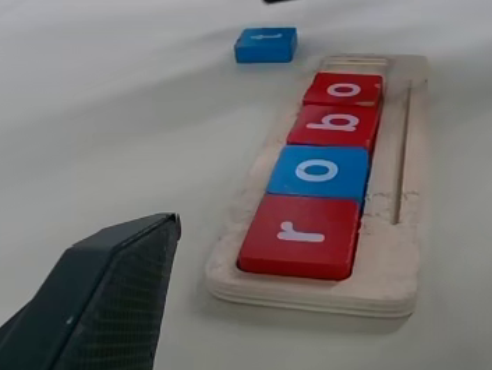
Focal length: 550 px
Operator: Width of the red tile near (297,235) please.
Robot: 2.9 centimetres wide.
